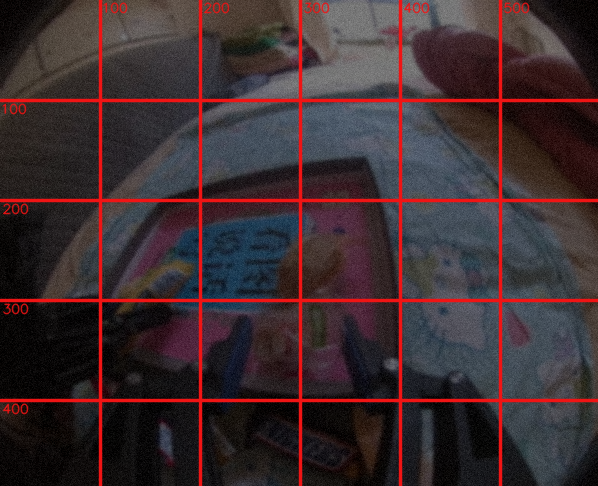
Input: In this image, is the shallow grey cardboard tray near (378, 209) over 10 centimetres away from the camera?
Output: yes
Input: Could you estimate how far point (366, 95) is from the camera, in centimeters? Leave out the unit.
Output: 45.9
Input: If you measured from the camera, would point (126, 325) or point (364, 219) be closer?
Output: point (126, 325)
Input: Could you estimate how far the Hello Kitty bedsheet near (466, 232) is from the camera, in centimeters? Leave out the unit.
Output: 17.4
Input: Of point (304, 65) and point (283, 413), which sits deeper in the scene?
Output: point (304, 65)
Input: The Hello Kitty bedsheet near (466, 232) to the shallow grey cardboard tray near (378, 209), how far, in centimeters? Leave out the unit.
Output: 9.6
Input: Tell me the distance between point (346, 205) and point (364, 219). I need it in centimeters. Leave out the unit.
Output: 3.0
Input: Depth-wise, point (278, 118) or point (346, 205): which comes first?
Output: point (346, 205)
